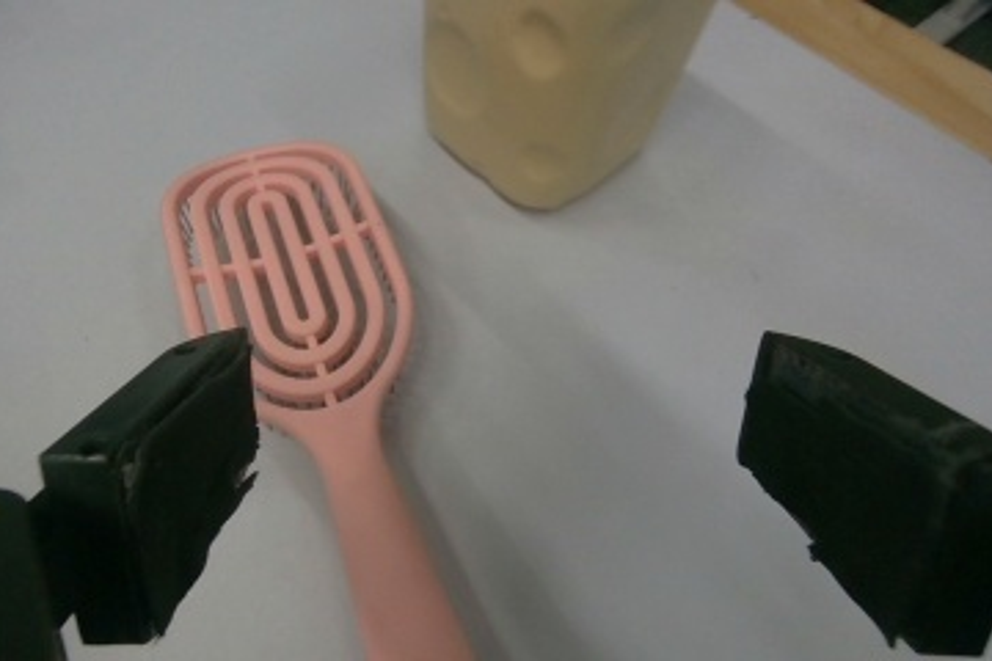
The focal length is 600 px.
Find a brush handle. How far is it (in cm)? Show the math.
Pixel: (406, 618)
Edges: (348, 575), (421, 543)
Size in pixels = sqrt((421 - 348)**2 + (575 - 543)**2) = 80 px
Real size ~ 2.2 cm
Depth = focal length * real size / size in pixels = 600 * 2.2 / 80 = 16.5 cm
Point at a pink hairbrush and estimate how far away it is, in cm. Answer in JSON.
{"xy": [285, 263], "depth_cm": 21.0}
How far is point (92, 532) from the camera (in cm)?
6.2
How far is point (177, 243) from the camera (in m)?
0.207
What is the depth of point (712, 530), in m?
0.198
